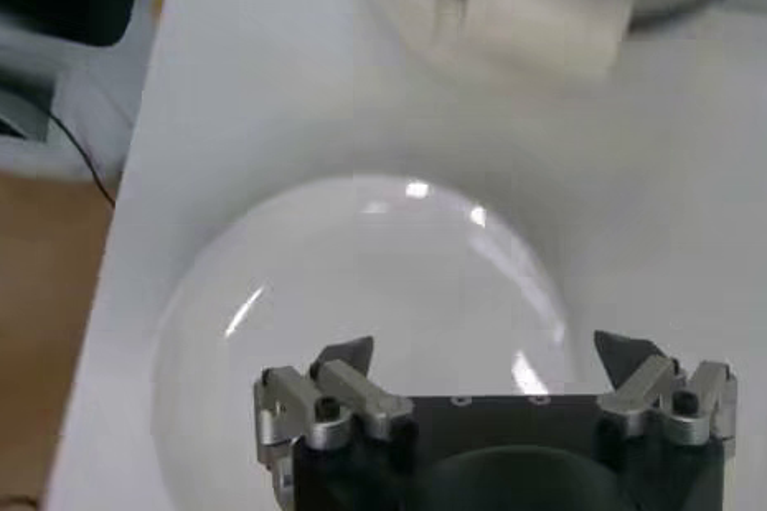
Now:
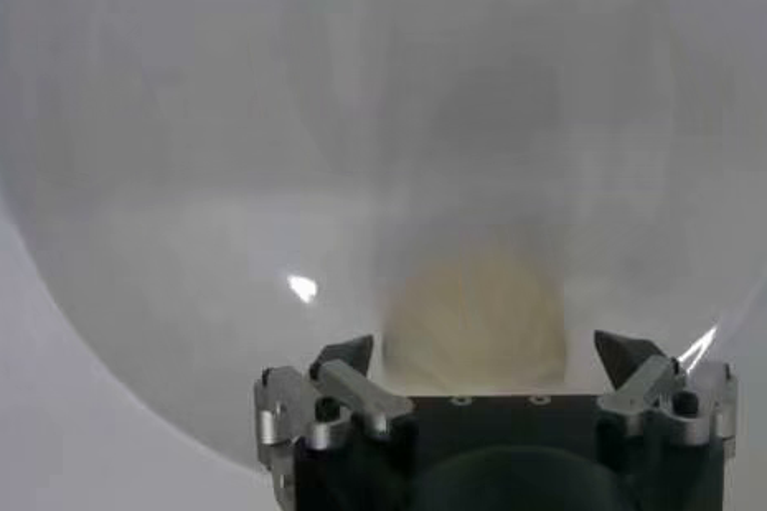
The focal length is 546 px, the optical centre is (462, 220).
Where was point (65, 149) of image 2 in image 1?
[183, 363]
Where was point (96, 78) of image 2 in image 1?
[209, 330]
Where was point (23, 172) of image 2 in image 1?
[160, 373]
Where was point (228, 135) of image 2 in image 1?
[264, 365]
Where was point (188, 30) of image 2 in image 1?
[260, 311]
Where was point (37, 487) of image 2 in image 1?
out of view
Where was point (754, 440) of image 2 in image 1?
out of view
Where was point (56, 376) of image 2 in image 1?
[129, 483]
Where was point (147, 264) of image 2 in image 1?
[203, 428]
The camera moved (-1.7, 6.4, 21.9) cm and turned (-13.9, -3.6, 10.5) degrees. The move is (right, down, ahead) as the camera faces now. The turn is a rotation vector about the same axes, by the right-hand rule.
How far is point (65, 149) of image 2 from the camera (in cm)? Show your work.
Match in image 1: (183, 363)
Lens distortion: small
With the camera's turn undone = (183, 363) rotated by (13.9, 3.6, -10.5) degrees = (252, 268)
Disparity in x = 252 - 65 = 187 px
Pixels from centre = 252 - 462 = -210 px
Depth = (focal length * move right - pixels from centre * move ahead) / disparity = (546 * (-1.7) - (-210) * 21.9) / 187 = (-928.2 - (-4599)) / 187 = 3670.8 / 187 = 19.6 cm
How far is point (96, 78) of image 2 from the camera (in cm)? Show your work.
Match in image 1: (209, 330)
Lens distortion: small
With the camera's turn undone = (209, 330) rotated by (13.9, 3.6, -10.5) degrees = (267, 234)
Disparity in x = 267 - 96 = 171 px
Pixels from centre = 267 - 462 = -195 px
Depth = (focal length * move right - pixels from centre * move ahead) / disparity = (546 * (-1.7) - (-195) * 21.9) / 171 = (-928.2 - (-4270.5)) / 171 = 3342.3 / 171 = 19.5 cm
